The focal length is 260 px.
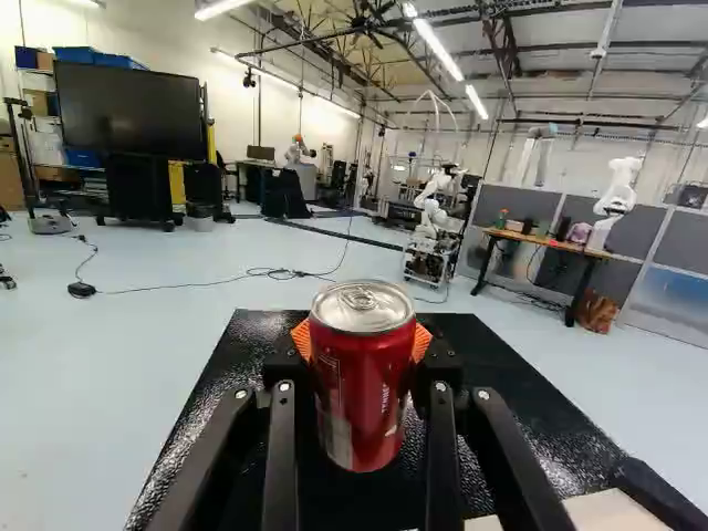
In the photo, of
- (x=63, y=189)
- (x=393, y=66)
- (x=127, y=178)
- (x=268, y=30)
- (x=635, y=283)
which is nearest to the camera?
(x=635, y=283)

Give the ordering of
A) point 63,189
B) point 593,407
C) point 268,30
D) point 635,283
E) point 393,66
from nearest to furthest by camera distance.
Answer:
1. point 593,407
2. point 635,283
3. point 63,189
4. point 268,30
5. point 393,66

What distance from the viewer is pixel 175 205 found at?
4.19 meters

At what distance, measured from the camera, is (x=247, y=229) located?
4.33 metres

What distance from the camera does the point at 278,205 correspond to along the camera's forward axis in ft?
17.93

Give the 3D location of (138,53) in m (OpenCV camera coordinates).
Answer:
(-3.906, -3.911, 4.418)

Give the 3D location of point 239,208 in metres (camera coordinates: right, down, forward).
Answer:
(-2.763, -1.550, 5.880)

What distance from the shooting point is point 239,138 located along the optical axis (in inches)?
246.60

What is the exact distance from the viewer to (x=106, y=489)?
81.7 cm

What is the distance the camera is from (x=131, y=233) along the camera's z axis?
10.808 feet

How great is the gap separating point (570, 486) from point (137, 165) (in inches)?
177.90

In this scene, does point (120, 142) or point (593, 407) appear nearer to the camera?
point (593, 407)

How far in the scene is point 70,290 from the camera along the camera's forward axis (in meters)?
1.84

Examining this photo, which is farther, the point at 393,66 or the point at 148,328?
the point at 393,66

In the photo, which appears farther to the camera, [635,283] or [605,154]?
[605,154]

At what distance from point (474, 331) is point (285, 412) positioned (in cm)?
45.8

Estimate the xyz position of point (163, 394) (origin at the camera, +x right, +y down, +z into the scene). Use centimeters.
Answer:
(-91.2, 52.6, 119.6)

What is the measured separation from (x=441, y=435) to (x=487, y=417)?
0.074 feet

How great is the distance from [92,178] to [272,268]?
12.766ft

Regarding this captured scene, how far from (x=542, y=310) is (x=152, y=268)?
3927 millimetres

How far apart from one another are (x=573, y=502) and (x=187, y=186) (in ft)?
16.95

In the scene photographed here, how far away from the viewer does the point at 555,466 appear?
26.4 centimetres

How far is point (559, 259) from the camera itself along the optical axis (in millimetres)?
2902
